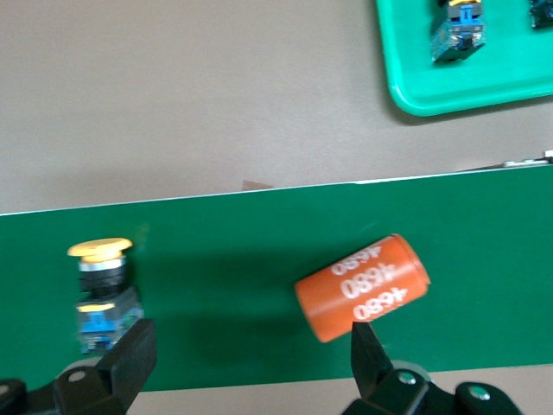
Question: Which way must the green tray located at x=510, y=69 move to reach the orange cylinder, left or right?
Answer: left

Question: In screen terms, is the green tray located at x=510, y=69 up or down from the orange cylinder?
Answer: up

